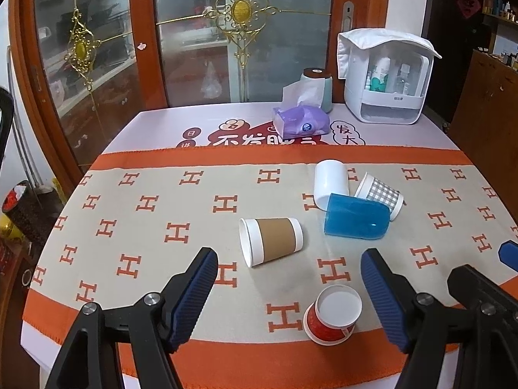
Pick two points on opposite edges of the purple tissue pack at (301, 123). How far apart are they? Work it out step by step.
Actual span ≈ 9.0 cm
Edges: (299, 105), (303, 137)
Span in the image = √((303 - 299)² + (137 - 105)²) = 32 px
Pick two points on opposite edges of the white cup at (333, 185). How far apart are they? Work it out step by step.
Actual span ≈ 6.7 cm
Edges: (314, 185), (348, 185)
Span in the image = 348 - 314 = 34 px
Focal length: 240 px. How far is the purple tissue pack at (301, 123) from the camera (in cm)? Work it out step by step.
Depth = focal length · actual span / span in the image = 240 · 9.0 / 32 = 67.5 cm
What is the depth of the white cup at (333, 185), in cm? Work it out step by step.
Depth = focal length · actual span / span in the image = 240 · 6.7 / 34 = 47.3 cm
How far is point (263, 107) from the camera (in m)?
0.795
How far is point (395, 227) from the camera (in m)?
0.430
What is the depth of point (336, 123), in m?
0.728
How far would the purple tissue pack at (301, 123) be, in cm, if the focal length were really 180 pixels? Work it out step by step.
Depth = focal length · actual span / span in the image = 180 · 9.0 / 32 = 50.6 cm
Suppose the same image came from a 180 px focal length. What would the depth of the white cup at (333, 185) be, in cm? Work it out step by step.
Depth = focal length · actual span / span in the image = 180 · 6.7 / 34 = 35.5 cm
